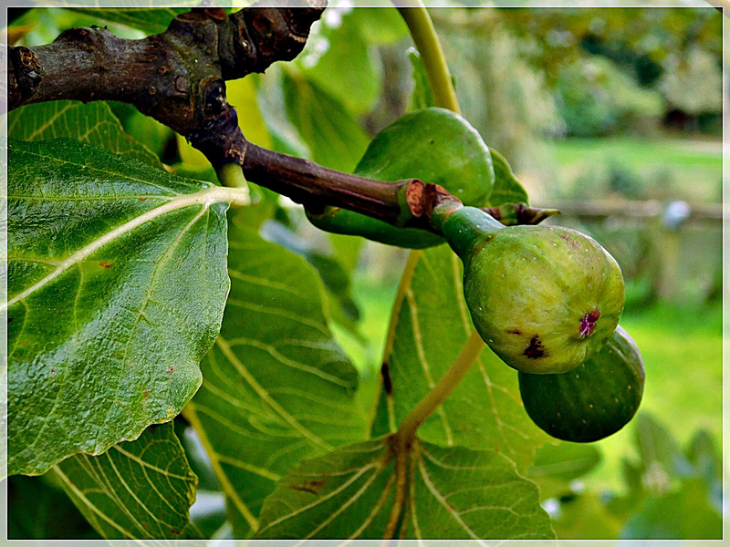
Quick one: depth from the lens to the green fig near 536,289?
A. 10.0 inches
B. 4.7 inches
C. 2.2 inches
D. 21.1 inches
A

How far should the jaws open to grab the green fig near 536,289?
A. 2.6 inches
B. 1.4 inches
B

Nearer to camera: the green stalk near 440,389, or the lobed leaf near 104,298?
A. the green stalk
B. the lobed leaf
B

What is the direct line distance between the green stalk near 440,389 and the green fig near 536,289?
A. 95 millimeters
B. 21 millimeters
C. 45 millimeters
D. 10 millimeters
A

